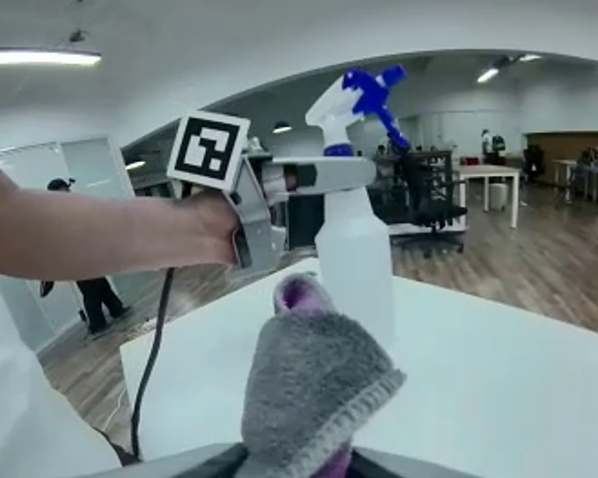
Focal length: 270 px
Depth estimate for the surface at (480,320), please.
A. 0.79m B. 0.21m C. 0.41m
C
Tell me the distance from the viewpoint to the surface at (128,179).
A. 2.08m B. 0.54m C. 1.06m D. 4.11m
D
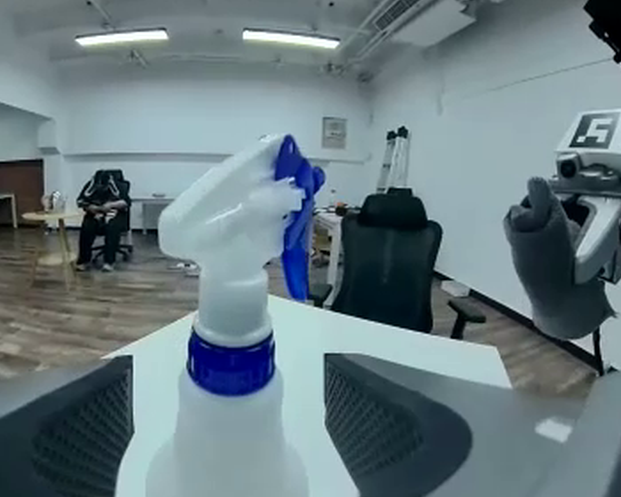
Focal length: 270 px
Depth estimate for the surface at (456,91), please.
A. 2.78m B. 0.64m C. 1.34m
A
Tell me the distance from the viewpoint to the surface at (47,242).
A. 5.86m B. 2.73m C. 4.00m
B
